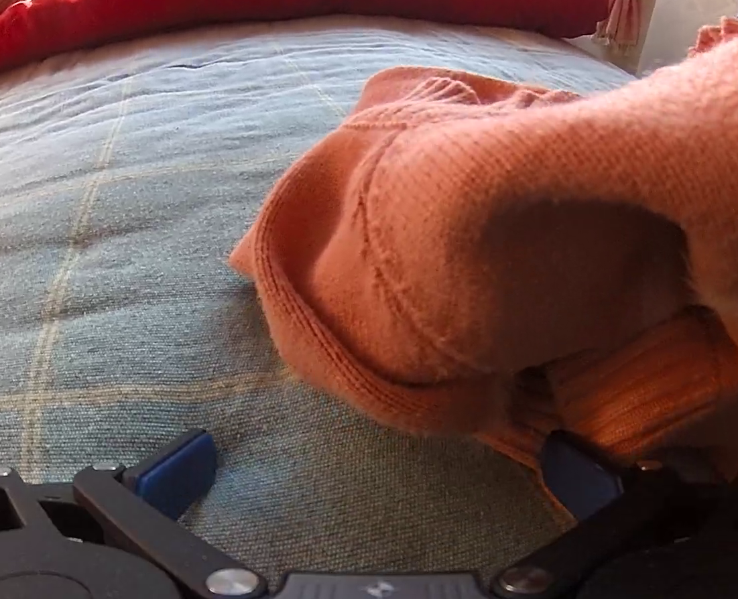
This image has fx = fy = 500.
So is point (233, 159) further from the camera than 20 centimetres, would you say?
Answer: Yes
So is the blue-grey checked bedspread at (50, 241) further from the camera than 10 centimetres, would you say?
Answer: Yes
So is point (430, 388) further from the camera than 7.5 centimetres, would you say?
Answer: Yes
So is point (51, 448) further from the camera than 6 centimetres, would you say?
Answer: Yes
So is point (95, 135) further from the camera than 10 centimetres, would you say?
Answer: Yes
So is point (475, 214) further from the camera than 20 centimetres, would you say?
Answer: No
